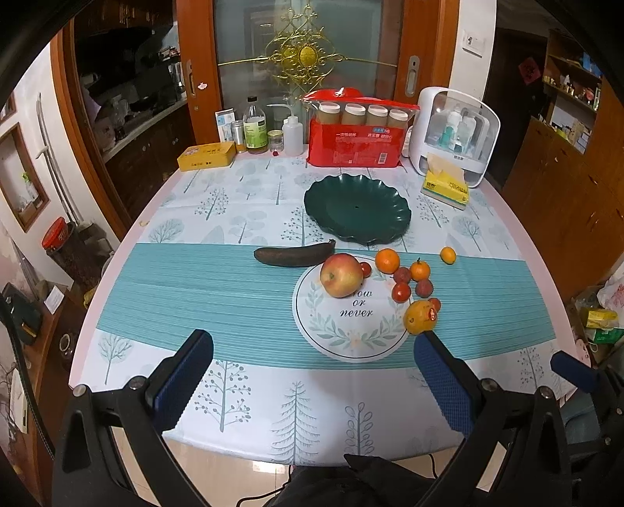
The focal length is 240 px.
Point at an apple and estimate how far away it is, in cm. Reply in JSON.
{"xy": [341, 275], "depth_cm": 35.2}
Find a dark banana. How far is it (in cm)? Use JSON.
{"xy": [295, 256], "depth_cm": 40.7}
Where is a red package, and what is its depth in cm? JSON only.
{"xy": [355, 144], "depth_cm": 59.4}
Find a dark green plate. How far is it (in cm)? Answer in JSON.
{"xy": [357, 213], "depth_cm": 51.6}
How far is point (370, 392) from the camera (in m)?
0.290
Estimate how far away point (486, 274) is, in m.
0.419
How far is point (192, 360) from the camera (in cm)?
8.6
